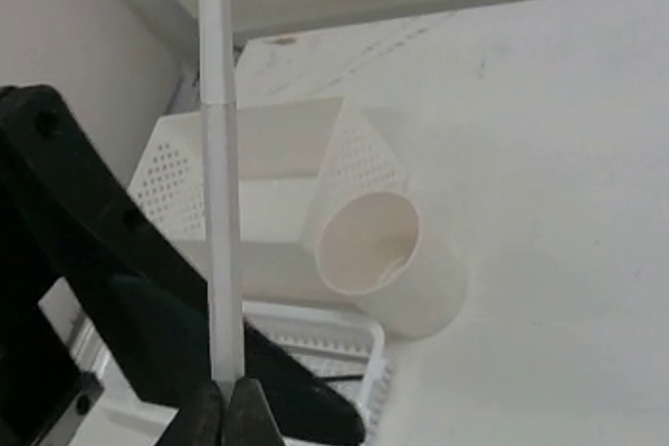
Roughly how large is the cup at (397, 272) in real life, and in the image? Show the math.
True size ≈ 10.6 cm
Opposite edges: (336, 211), (447, 322)
Size in the image = √((447 - 336)² + (322 - 211)²) = 157 px
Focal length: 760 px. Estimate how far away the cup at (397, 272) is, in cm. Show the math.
Depth = focal length · true size / size in the image = 760 · 10.6 / 157 = 51.3 cm
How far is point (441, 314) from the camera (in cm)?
50.9
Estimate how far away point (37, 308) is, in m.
0.21
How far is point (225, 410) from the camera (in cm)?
12.6
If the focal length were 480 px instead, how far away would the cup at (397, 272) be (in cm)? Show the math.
Depth = focal length · true size / size in the image = 480 · 10.6 / 157 = 32.4 cm
